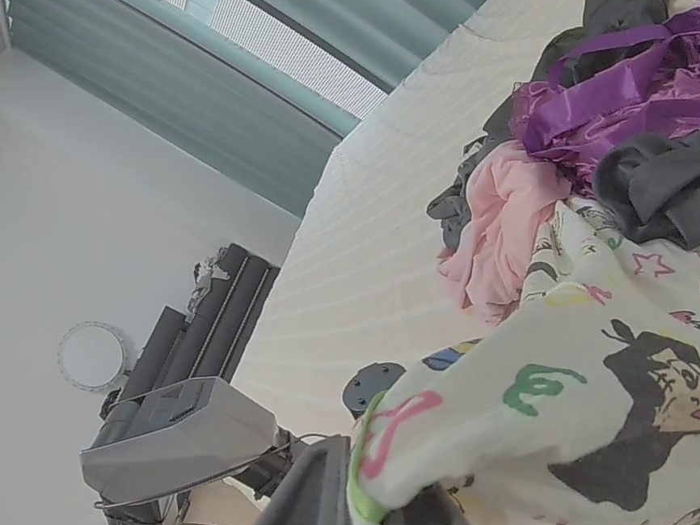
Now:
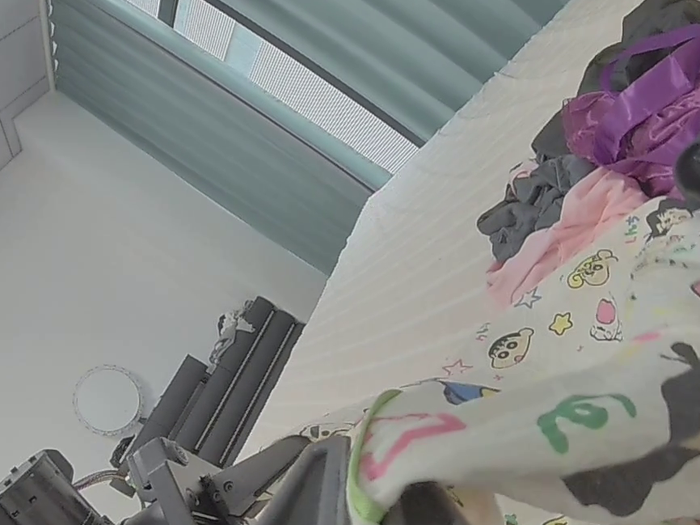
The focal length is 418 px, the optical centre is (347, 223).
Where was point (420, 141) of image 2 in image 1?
[387, 88]
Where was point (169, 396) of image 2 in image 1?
[151, 348]
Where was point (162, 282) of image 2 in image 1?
[136, 235]
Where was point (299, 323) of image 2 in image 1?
[273, 268]
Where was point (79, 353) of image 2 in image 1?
[60, 313]
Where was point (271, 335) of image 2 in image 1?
[247, 281]
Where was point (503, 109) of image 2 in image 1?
[465, 69]
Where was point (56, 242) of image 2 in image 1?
[26, 204]
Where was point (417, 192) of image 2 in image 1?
[381, 149]
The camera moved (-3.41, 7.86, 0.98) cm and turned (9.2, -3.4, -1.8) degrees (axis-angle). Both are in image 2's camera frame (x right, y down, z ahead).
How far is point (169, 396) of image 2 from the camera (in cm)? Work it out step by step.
Same point in image 1: (151, 348)
Lens distortion: too large to triangulate
Depth by eye ≈ 248.3 cm
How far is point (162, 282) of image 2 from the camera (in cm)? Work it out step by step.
Same point in image 1: (136, 235)
Lens distortion: too large to triangulate
Depth by eye ≈ 305.9 cm
